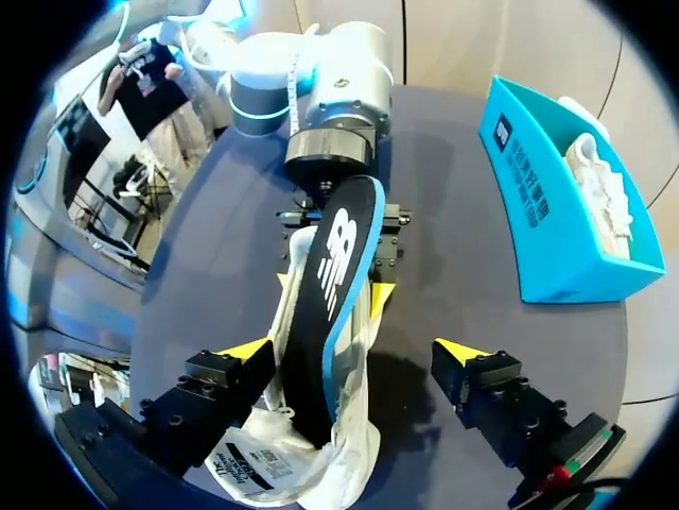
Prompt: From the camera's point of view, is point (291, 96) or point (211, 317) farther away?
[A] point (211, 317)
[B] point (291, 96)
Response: [A]

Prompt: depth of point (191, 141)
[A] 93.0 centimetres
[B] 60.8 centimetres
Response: [A]

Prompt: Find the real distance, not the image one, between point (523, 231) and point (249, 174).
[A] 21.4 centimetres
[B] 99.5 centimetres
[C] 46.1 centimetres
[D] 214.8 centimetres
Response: [C]

